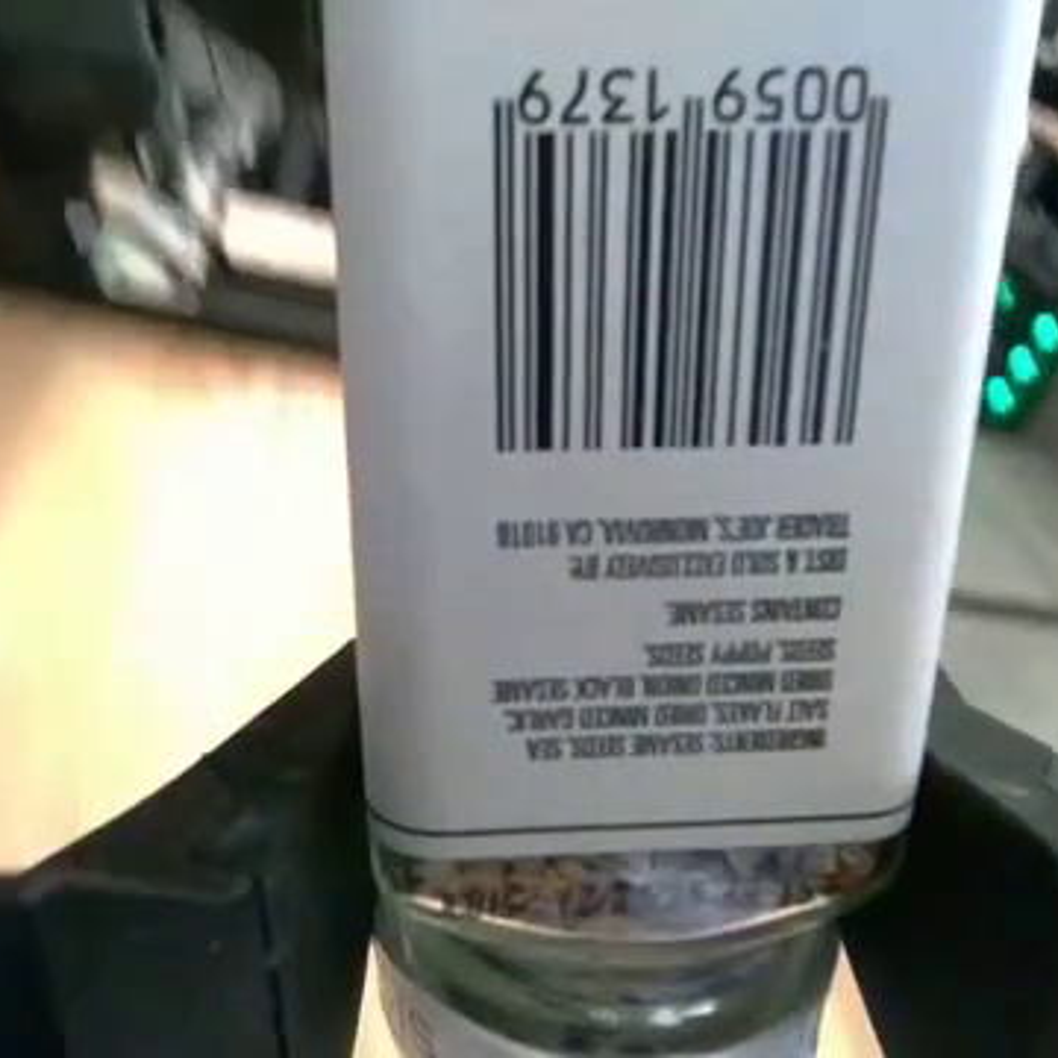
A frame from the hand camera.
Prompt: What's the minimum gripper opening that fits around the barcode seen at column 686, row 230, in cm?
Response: The barcode seen at column 686, row 230: about 2.4 centimeters.

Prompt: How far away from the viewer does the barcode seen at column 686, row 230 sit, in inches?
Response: About 2.3 inches.

